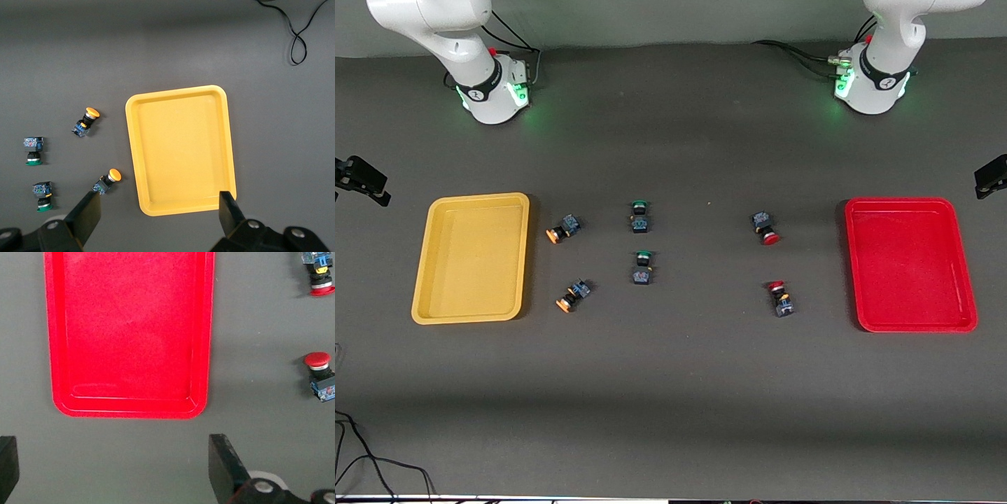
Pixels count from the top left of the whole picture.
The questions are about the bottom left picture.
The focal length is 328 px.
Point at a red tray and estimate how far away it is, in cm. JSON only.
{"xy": [127, 316], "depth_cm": 55.2}
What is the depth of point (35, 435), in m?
0.61
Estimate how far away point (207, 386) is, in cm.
57.4
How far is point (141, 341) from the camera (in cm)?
56.0
